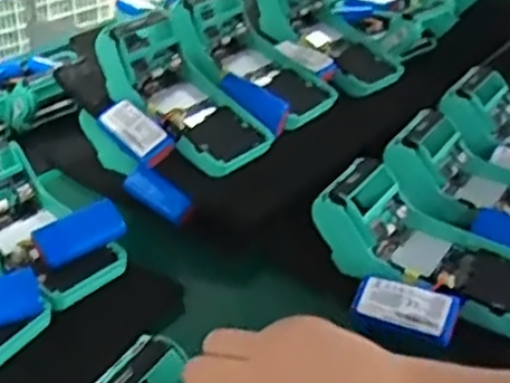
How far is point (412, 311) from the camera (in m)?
0.512
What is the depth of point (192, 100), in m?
0.633
